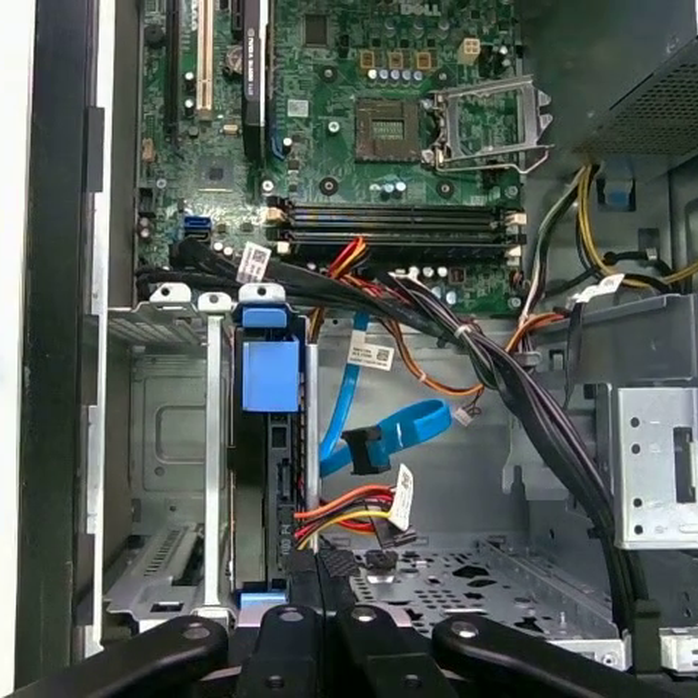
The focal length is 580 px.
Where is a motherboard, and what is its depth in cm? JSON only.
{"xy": [310, 124], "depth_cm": 36.9}
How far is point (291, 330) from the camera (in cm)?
22.6
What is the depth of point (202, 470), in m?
0.363
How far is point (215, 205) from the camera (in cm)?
36.1
